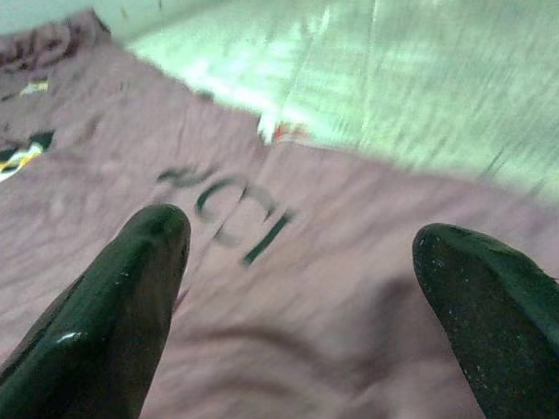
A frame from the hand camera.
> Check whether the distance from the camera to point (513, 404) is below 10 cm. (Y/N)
Y
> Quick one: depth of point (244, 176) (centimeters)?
29.0 cm
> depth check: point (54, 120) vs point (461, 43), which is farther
point (54, 120)
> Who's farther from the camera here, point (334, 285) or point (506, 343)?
point (334, 285)
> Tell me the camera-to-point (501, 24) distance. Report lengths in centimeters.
43.8 cm
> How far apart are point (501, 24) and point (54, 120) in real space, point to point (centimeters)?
66.5 cm
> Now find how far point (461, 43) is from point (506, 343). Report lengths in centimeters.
45.5 cm
